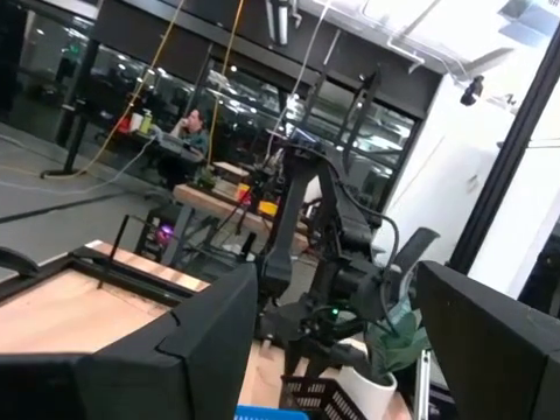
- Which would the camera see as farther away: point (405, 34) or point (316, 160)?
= point (405, 34)
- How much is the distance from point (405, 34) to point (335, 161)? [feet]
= 13.6
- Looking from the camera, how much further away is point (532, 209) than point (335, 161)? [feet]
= 9.5
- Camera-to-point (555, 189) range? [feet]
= 11.7
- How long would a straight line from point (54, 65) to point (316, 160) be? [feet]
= 14.0
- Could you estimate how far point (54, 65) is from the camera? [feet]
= 13.2
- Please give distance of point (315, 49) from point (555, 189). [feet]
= 9.6
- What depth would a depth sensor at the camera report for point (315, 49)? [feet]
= 14.1
